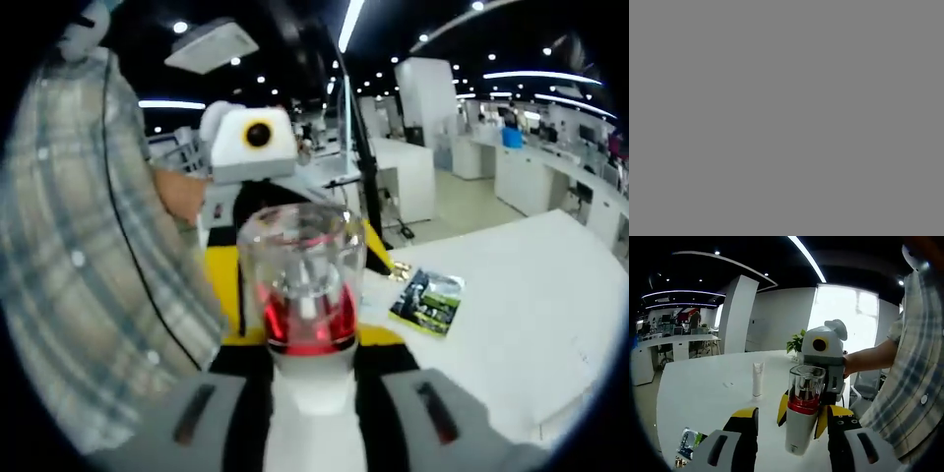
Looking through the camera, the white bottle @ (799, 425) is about 10.7 centimeters away.
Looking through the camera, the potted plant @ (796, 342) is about 115.4 centimeters away.
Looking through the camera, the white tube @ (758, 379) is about 39.7 centimeters away.
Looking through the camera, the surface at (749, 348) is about 365.4 centimeters away.
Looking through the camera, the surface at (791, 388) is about 11.2 centimeters away.
